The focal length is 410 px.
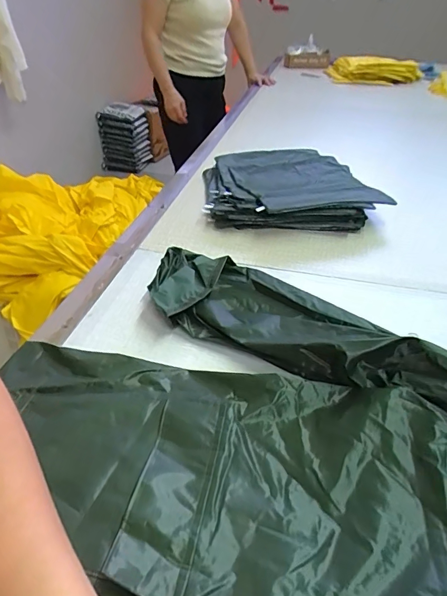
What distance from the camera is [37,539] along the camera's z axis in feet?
0.780

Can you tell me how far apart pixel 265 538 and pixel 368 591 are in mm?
87

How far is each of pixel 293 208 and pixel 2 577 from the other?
0.666 metres

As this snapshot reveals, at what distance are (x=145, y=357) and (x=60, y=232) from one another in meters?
0.910

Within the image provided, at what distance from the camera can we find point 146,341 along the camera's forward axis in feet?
1.812

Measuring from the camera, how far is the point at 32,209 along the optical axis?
1306 millimetres

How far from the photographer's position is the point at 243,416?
45.2cm

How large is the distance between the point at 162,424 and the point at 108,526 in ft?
0.362

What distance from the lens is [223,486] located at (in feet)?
1.293

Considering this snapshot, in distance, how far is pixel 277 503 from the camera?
1.242 feet

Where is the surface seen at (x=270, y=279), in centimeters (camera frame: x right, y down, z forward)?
(6.9, -2.7, 61.2)

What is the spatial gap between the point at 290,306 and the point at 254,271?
0.078 m

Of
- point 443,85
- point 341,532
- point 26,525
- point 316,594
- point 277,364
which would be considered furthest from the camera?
point 443,85

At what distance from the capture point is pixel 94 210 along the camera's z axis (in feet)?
4.496

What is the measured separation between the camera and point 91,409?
1.508 feet

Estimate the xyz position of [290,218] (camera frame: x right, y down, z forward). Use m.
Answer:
(0.124, -0.149, 0.772)

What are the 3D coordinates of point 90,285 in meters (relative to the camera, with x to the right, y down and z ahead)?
(-0.209, -0.020, 0.653)

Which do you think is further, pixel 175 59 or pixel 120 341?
pixel 175 59

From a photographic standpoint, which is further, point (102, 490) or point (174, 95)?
point (174, 95)

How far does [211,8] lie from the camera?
1574mm

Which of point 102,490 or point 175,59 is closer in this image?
point 102,490

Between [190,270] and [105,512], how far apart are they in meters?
0.340

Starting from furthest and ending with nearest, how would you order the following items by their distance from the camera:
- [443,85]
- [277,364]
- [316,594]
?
[443,85]
[277,364]
[316,594]
